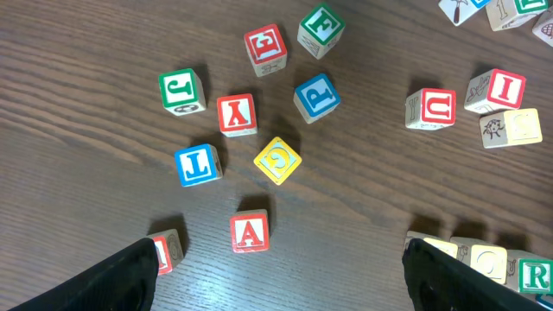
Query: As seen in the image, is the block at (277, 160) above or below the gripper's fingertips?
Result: Above.
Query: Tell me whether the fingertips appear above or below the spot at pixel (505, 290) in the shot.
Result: Above.
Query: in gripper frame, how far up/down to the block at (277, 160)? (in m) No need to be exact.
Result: down by 0.03
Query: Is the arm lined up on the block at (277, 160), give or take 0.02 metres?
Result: No.
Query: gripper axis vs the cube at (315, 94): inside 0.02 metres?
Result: No.
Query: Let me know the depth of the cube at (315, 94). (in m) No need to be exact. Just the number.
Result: 0.24
